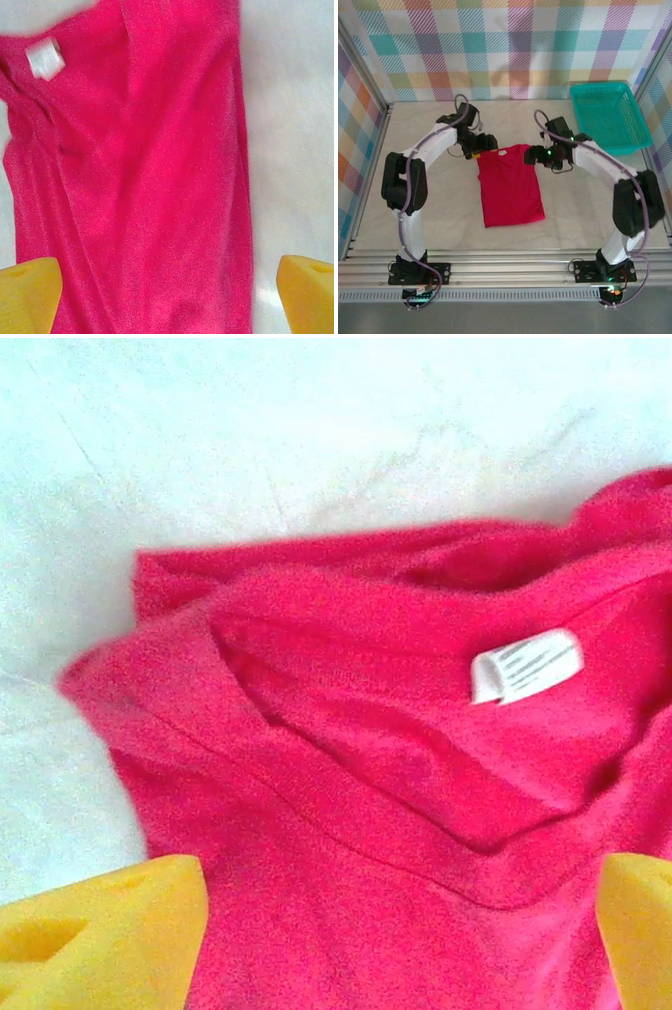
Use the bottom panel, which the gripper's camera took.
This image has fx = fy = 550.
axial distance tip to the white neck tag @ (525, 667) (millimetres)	65
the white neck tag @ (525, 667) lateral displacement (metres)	right: 0.034
